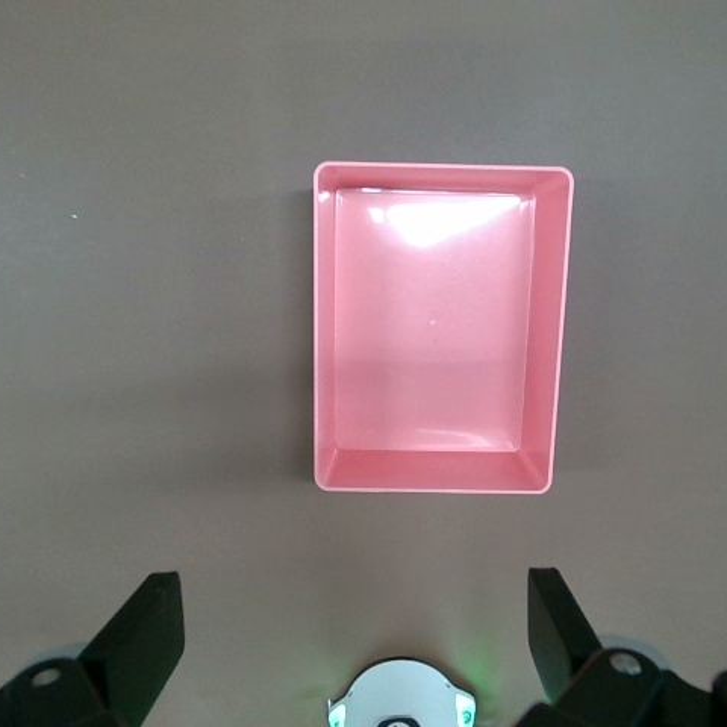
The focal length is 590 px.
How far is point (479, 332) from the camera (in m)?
0.66
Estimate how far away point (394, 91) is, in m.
0.61
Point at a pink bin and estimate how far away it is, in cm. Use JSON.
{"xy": [439, 258], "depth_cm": 64.6}
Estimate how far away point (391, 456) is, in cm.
67.4
